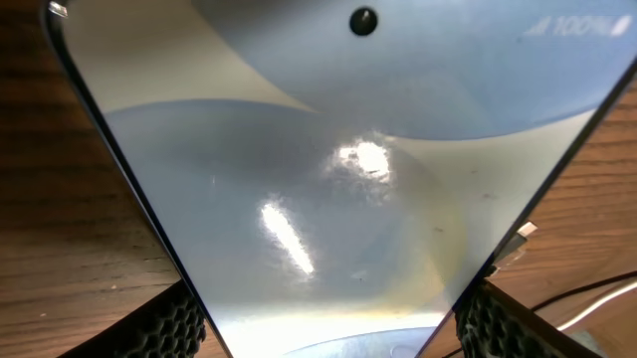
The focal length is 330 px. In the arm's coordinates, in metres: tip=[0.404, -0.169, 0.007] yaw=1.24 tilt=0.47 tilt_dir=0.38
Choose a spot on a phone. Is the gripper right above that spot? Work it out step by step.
Phone: at (343, 135)
Spot straight below the gripper: (316, 293)
Gap right in the picture ≈ 0.005 m
Gap up in the picture ≈ 0.059 m
Picture right, in the arm's axes = (cos(yaw), sin(yaw)) = (cos(1.24), sin(1.24)) = (0.325, 0.946)
Picture up, in the arm's axes = (-sin(yaw), cos(yaw)) = (-0.946, 0.325)
Move = gap right × picture right + gap up × picture up = 0.005 × (0.325, 0.946) + 0.059 × (-0.946, 0.325) = (-0.054, 0.024) m
New position = tip + move = (0.404, -0.169) + (-0.054, 0.024) = (0.350, -0.145) m
Distance to move = √((-0.054)² + 0.024²) = 0.059 m
Lined up (within 0.02 m)? 0.059 ≥ 0.02, so no
